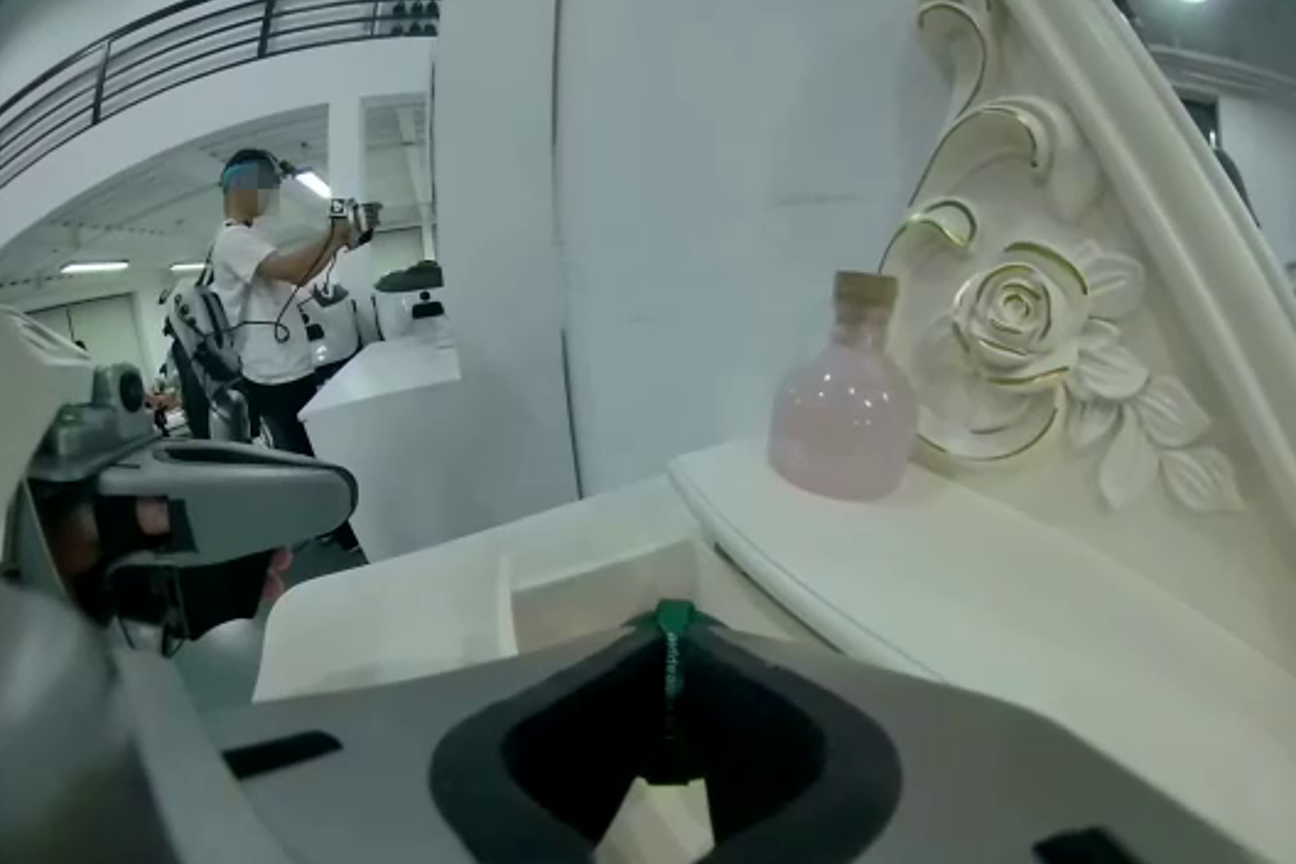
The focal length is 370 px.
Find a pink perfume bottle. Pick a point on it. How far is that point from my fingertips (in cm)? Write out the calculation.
Where the fingertips would meet: pixel (649, 623), depth ≈ 10.7 cm
Pink perfume bottle: pixel (840, 438), depth ≈ 16.7 cm
Forward = object depth − fingertip depth = 16.7 − 10.7 = 6.0 cm
Right of the fingertips ≈ 8.7 cm
Down from the fingertips ≈ -5.8 cm
Distance = √(forward² + right² + down²) = √(6.0² + 8.7² + (-5.8)²) = 12.1 cm
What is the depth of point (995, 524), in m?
0.148
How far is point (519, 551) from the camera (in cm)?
26.5
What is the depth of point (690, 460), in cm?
20.9
